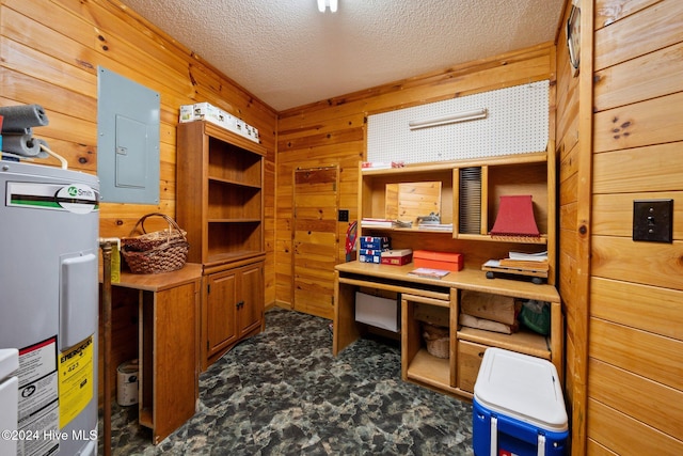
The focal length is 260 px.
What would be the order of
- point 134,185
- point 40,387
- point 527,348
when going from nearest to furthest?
1. point 40,387
2. point 527,348
3. point 134,185

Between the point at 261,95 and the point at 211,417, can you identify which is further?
the point at 261,95

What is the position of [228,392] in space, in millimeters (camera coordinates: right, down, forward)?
(-758, 1106, 1780)

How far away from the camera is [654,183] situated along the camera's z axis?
2.74 feet

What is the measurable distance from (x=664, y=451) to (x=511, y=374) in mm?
500

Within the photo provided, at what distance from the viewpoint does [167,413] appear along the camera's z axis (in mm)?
1395

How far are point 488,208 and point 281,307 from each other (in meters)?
2.60

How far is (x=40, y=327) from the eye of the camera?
0.73 metres

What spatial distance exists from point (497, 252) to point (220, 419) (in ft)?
7.39

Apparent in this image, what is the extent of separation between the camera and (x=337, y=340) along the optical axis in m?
2.27

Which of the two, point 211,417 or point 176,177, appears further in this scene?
point 176,177

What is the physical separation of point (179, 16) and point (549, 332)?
3.26 metres

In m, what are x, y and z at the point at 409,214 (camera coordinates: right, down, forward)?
(0.64, -0.13, 2.51)

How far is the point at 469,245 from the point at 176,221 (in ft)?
7.94

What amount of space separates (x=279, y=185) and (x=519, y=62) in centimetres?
269

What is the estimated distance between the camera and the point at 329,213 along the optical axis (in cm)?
305

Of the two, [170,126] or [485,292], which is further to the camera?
[170,126]

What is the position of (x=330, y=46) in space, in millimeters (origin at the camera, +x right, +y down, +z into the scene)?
(-91, -1466, 2137)

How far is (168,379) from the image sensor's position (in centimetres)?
139

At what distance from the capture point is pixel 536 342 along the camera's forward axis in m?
1.60

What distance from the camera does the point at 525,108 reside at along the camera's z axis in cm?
208

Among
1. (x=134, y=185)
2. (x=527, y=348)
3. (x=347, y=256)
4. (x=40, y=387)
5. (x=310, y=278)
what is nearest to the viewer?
(x=40, y=387)

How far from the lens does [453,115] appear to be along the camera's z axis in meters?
2.32
